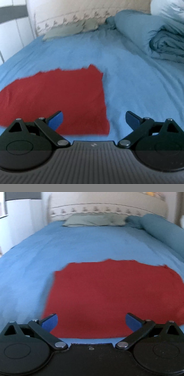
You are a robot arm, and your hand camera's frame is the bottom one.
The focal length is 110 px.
Let me know the depth of the headboard at pixel (107, 207).
[1] 64 cm
[2] 124 cm
[2]
Farther one, the blue bed sheet at pixel (22, 271) or the pillow at pixel (93, 220)?
[1] the pillow
[2] the blue bed sheet
[1]
For point (98, 261) and the red cloth at pixel (118, 294), which is farther from the camera?
[1] the red cloth at pixel (118, 294)
[2] point (98, 261)
[2]
Depth to point (115, 277), please.
[1] 32 cm
[2] 22 cm
[3] 11 cm
[4] 16 cm
[1]
How far off is point (72, 312) from whoever took this picture?
[1] 48 cm
[2] 23 cm
[2]
